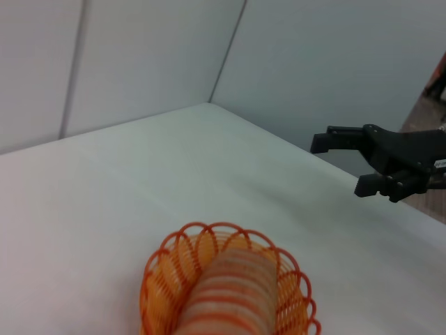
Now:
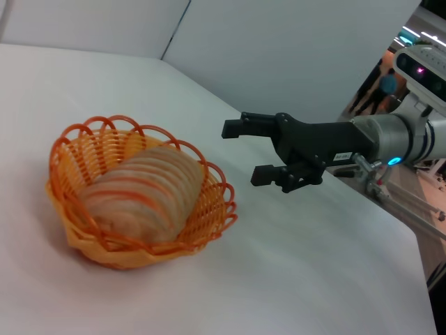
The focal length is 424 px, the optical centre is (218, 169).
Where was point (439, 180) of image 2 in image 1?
out of view
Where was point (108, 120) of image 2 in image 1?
[181, 232]
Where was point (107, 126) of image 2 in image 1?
[180, 237]
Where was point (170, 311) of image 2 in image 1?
out of view
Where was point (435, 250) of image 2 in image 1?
out of view
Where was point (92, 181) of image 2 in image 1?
[175, 298]
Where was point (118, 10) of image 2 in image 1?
[166, 73]
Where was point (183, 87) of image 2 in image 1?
[235, 130]
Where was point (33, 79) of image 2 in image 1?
[101, 173]
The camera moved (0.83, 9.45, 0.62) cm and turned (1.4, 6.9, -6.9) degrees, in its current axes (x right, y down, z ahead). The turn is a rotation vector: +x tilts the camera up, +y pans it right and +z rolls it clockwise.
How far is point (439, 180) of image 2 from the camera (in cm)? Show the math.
Same point in image 1: out of view, so can't triangulate
Depth by eye ≈ 429.5 cm
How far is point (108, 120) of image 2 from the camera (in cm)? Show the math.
Same point in image 1: (181, 232)
Lens distortion: small
With the camera's turn undone = (181, 232) rotated by (-1.4, -6.9, 6.9) degrees = (120, 236)
Disparity in y = 236 - 120 = 116 px
Pixels from centre = 236 - 169 = 67 px
Depth = (focal length * move down - pixels from centre * move ahead) / disparity = (424 * 9.45 - 67 * 0.62) / 116 = (4006.8 - 41.54) / 116 = 3965.26 / 116 = 34.2 cm
